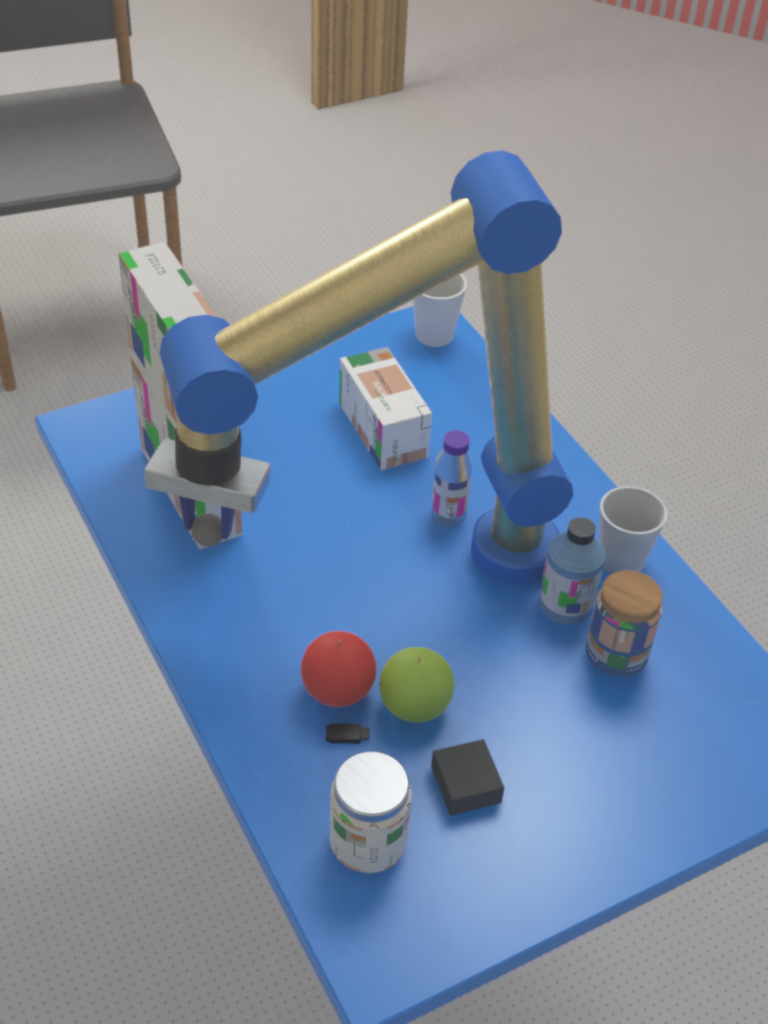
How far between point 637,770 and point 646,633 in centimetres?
14.3

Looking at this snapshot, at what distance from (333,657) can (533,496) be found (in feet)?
0.934

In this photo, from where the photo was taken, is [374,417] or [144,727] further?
[144,727]

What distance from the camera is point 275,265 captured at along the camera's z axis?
3.261m

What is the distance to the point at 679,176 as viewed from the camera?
361.6 cm

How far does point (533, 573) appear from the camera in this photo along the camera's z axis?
156.4 centimetres

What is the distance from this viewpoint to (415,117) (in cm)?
377.6

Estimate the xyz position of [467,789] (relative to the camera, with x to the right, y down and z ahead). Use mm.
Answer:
(83, 276, 1346)

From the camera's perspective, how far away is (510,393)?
138.5cm

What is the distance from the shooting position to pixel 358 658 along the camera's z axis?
55.36 inches

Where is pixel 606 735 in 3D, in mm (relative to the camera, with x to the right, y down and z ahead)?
(236, 237, 1435)

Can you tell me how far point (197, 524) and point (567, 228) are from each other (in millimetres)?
2231

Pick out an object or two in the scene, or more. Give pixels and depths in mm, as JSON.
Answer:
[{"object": "bottle", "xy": [452, 480], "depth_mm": 1584}, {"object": "cup", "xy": [633, 517], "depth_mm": 1599}]

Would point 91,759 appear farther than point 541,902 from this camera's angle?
Yes

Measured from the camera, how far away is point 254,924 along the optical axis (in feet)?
6.785

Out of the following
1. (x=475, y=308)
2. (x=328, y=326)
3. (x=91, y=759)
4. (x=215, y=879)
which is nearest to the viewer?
(x=328, y=326)

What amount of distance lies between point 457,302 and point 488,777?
72.3 centimetres

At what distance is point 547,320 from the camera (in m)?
3.153
